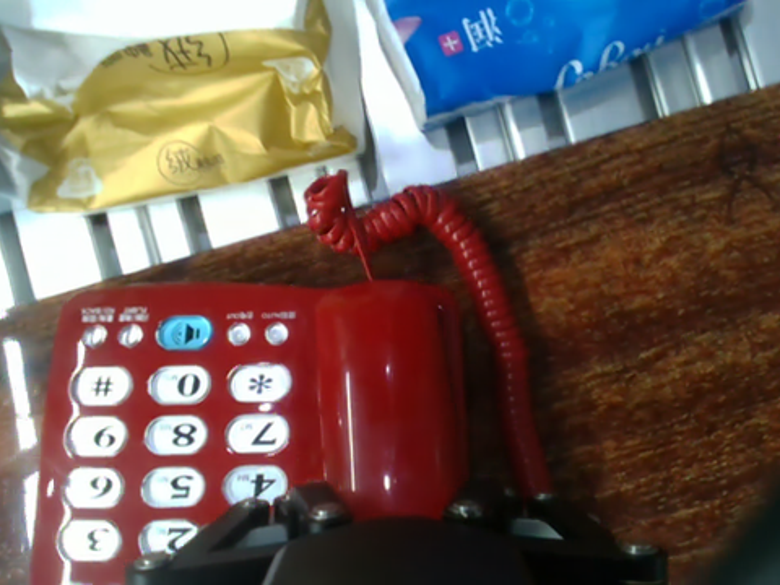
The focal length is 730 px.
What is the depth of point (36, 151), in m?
0.285
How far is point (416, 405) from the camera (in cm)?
23.7
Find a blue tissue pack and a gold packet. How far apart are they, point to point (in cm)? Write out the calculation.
Blue tissue pack: pixel (493, 49), depth ≈ 27.2 cm
Gold packet: pixel (197, 114), depth ≈ 28.0 cm
Offset in the image plane ≈ 11.4 cm
Depth offset = 28.0 − 27.2 = 0.8 cm
Total distance = √(offset in the image plane² + depth offset²) = √(11.4² + 0.8²) = 11.4 cm
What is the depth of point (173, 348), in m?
0.287
